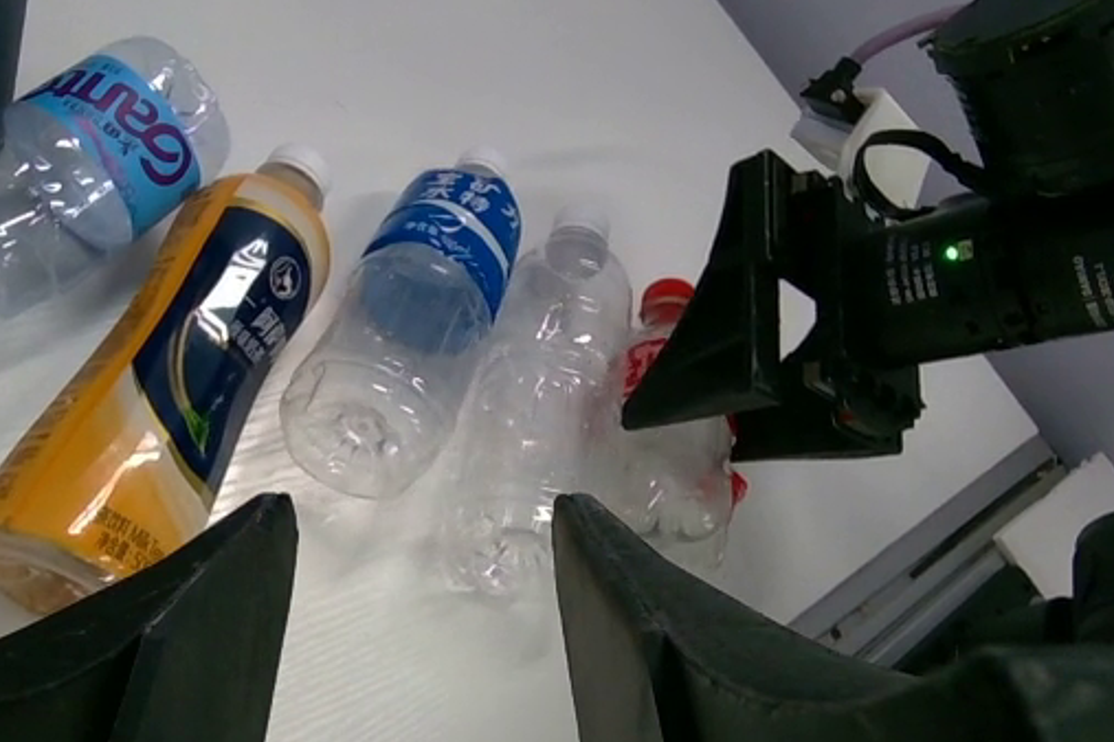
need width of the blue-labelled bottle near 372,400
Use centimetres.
6.5
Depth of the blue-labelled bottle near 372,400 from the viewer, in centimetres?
31.3
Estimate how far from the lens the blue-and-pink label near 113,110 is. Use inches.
12.1
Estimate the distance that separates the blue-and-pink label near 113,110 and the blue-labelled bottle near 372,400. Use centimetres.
14.0
